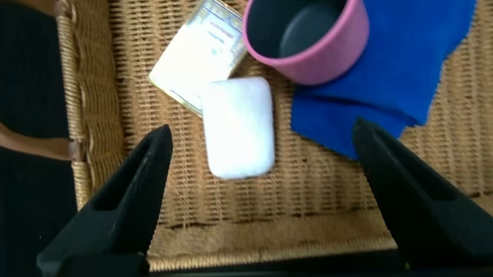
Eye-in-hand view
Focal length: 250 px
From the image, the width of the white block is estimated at six centimetres.
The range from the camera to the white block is twenty-one centimetres.
